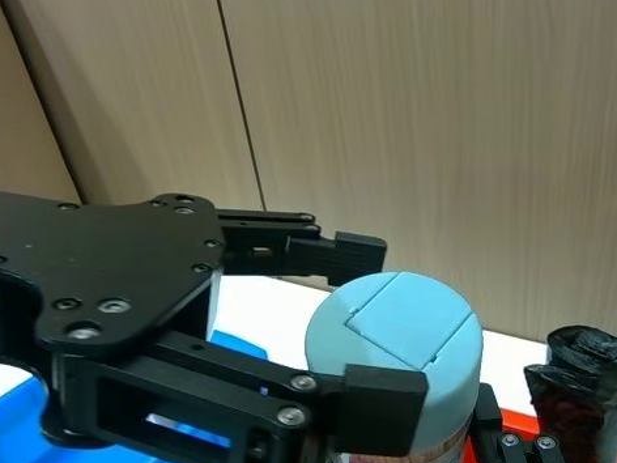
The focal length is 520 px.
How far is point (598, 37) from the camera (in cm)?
37.9
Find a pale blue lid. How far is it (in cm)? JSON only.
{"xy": [384, 319], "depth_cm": 11.9}
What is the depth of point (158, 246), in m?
0.147
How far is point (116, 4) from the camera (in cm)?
59.8
